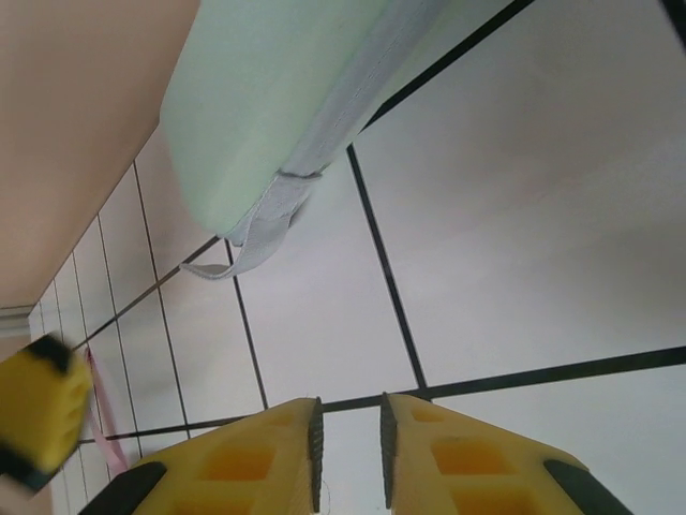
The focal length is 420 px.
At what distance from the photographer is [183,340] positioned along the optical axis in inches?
10.89

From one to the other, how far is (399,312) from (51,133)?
29.6cm

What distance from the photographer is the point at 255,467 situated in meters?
0.069

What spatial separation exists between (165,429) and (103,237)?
183mm

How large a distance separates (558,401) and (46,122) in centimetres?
34.6

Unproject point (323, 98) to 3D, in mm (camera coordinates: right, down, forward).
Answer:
(-6, -48, 123)

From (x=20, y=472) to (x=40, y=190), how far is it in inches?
10.36

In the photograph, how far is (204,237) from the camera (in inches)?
9.88

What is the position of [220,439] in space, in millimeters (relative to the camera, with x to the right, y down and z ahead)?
(-20, 30, 70)

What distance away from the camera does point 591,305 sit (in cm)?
11.0

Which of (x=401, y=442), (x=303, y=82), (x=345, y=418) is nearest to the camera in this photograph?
(x=401, y=442)

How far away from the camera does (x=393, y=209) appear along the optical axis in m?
0.152

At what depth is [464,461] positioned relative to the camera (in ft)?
0.231

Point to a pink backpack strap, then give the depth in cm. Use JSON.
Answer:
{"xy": [106, 417], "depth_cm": 40.5}

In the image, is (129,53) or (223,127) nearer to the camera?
(223,127)

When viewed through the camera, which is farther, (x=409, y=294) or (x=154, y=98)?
(x=154, y=98)

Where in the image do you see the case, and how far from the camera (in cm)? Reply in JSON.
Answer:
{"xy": [280, 97], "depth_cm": 12.4}

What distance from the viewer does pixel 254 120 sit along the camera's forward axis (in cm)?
13.2

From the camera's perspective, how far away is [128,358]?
35.3 cm
